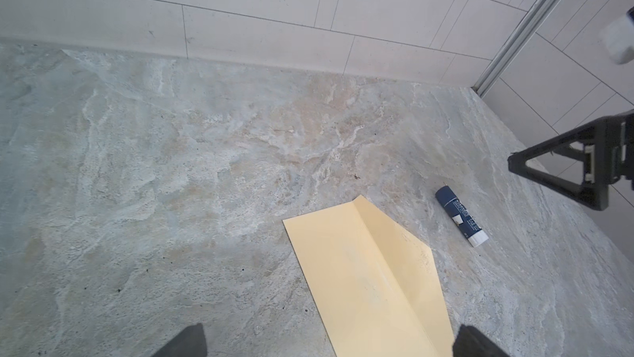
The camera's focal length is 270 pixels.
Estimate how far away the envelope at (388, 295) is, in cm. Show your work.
Actual size ≈ 14.7 cm
Opposite edges: (323, 322), (437, 276)
Size in pixels = √((437 - 323)² + (322 - 276)²) = 123 px
Distance = focal length × actual size / size in pixels = 270 × 14.7 / 123 = 32.3 cm
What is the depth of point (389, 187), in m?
0.435
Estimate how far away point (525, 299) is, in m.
0.384
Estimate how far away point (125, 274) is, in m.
0.256
